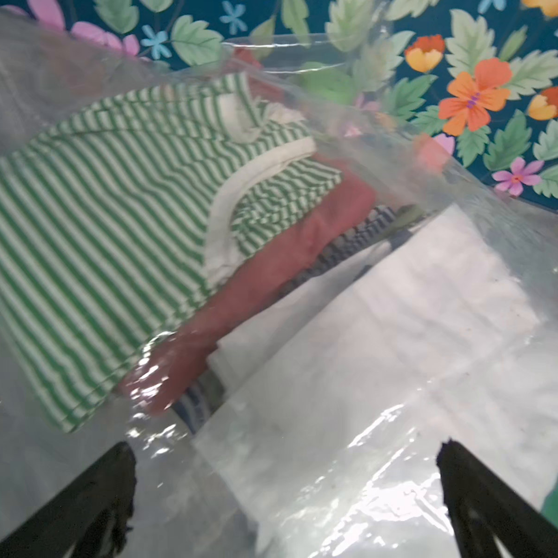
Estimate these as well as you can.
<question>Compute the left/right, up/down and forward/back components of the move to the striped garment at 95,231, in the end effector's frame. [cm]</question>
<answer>Shift 13.2 cm left, 2.2 cm up and 13.4 cm forward.</answer>
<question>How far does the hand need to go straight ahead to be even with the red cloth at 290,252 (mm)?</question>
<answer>Approx. 150 mm.</answer>
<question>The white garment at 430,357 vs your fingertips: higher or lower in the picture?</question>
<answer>In the picture, the white garment at 430,357 appears higher than the fingertips.</answer>
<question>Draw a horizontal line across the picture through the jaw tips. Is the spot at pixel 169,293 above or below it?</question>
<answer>In the picture, the spot at pixel 169,293 is above the jaw tips.</answer>
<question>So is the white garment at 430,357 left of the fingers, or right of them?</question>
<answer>Pretty sure it's right.</answer>
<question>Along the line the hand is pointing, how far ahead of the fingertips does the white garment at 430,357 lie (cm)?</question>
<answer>I'd say 9.1 cm.</answer>
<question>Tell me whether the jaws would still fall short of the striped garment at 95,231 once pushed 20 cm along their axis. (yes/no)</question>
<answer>no</answer>
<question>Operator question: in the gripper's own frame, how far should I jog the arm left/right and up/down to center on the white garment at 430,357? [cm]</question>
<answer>To line the gripper up with the white garment at 430,357 in its own frame, it should move 8.4 cm right and 4.1 cm down.</answer>
